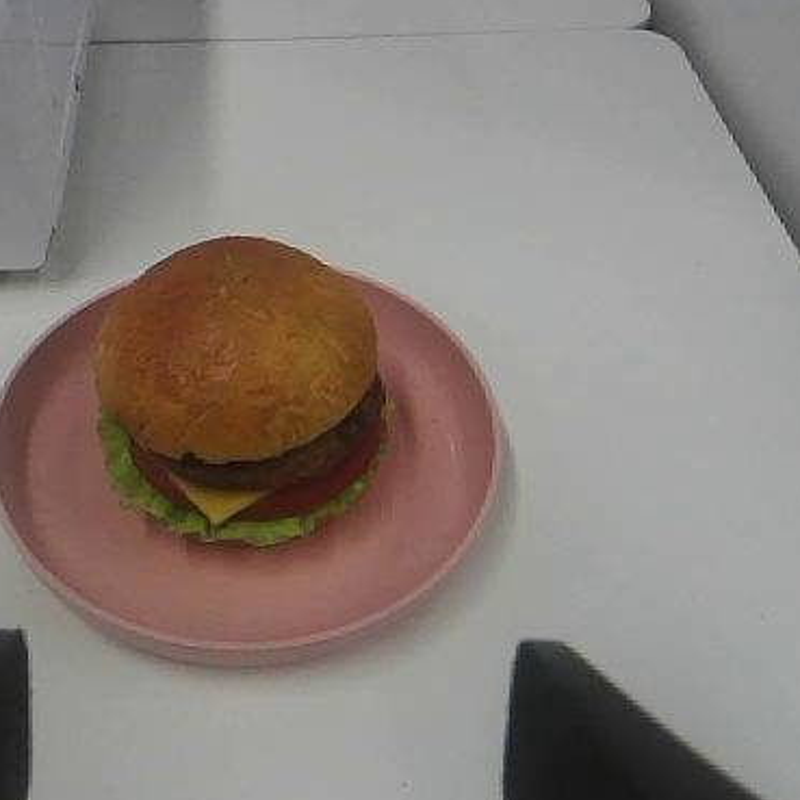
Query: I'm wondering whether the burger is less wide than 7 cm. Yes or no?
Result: No.
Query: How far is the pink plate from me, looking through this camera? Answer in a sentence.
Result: The camera is separated from the pink plate by 43.4 cm.
